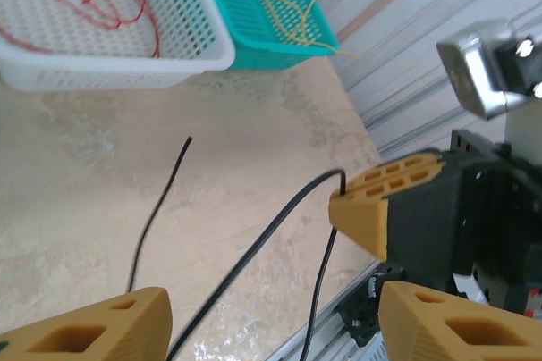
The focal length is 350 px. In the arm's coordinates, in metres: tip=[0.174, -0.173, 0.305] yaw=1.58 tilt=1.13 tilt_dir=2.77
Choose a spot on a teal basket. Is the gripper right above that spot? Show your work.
Teal basket: pixel (264, 47)
Where the gripper would land: (54, 350)
Error right in the image ≈ 0.131 m
Error up in the image ≈ 0.375 m
Image right, in the arm's axes = (cos(yaw), sin(yaw)) = (cos(1.58), sin(1.58)) = (-0.009, 1.000)
Image up, in the arm's axes = (-sin(yaw), cos(yaw)) = (-1.000, -0.009)
Move = error right × image right + error up × image up = 0.131 × (-0.009, 1.000) + 0.375 × (-1.000, -0.009) = (-0.376, 0.128) m
Target = tip + move = (0.174, -0.173) + (-0.376, 0.128) = (-0.202, -0.045) m
Length of the move = √((-0.376)² + 0.128²) = 0.397 m
Lined up (within 0.02 m)? 0.397 ≥ 0.02, so no
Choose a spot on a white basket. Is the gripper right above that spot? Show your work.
White basket: pixel (90, 57)
Where the gripper would land: (54, 350)
Error right in the image ≈ -0.056 m, ignoring height (the point only appears right of the landing spot because of the viewpoint)
Error up in the image ≈ 0.224 m
Image right, in the arm's axes = (cos(yaw), sin(yaw)) = (cos(1.58), sin(1.58)) = (-0.009, 1.000)
Image up, in the arm's axes = (-sin(yaw), cos(yaw)) = (-1.000, -0.009)
Move = error right × image right + error up × image up = -0.056 × (-0.009, 1.000) + 0.224 × (-1.000, -0.009) = (-0.223, -0.058) m
Target = tip + move = (0.174, -0.173) + (-0.223, -0.058) = (-0.049, -0.231) m
Length of the move = √((-0.223)² + (-0.058)²) = 0.230 m
Lined up (within 0.02 m)? 0.230 ≥ 0.02, so no
